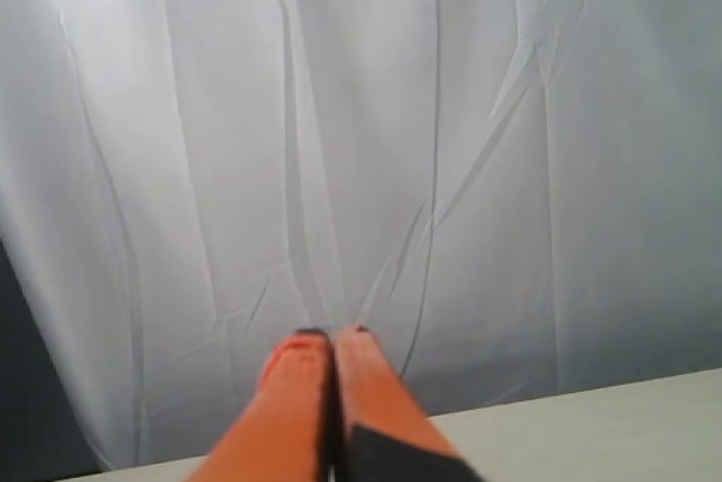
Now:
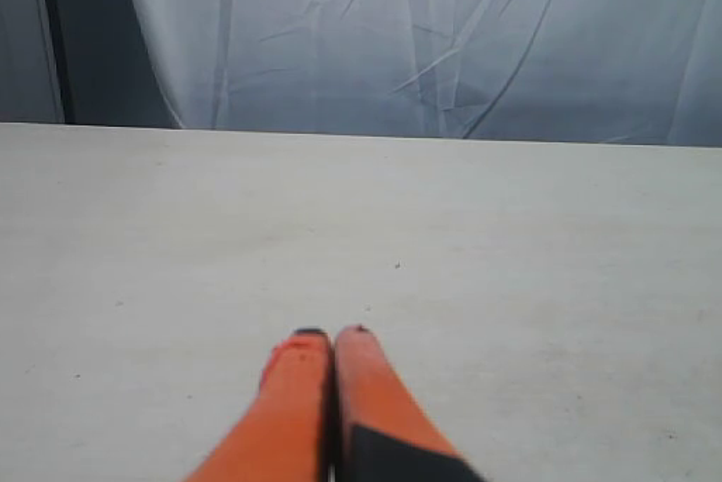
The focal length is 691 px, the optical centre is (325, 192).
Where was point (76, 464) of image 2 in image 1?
out of view
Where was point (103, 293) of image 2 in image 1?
out of view
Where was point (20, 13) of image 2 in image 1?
out of view
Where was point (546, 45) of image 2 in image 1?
[433, 320]
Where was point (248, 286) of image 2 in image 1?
out of view
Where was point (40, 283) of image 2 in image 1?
out of view
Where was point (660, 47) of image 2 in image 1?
[528, 304]
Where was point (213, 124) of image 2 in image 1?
[136, 457]
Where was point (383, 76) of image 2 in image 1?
hidden
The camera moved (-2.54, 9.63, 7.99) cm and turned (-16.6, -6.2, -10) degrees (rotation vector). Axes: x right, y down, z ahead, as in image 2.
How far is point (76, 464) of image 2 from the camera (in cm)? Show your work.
Same point in image 1: out of view, so can't triangulate
Depth by eye: about 33.4 cm
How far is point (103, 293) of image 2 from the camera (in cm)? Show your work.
Same point in image 1: out of view, so can't triangulate
Depth by eye: about 45.4 cm
